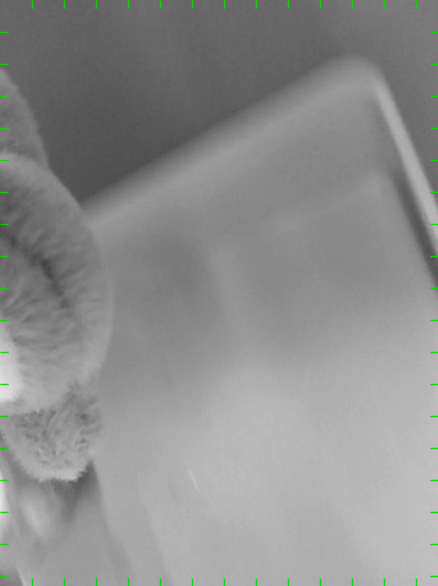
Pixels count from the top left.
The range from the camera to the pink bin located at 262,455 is 316 mm.
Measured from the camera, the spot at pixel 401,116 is 297 mm away.
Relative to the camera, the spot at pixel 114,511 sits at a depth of 351 mm.
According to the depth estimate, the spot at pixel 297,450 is 309 mm from the camera.
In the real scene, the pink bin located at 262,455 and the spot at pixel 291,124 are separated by 167 mm, point to point.
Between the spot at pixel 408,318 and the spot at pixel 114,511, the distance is 196 mm.
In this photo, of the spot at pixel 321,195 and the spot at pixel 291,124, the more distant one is the spot at pixel 321,195.
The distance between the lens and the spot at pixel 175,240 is 311 mm.
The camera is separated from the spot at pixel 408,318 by 291 mm.
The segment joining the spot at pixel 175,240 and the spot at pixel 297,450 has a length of 121 mm.
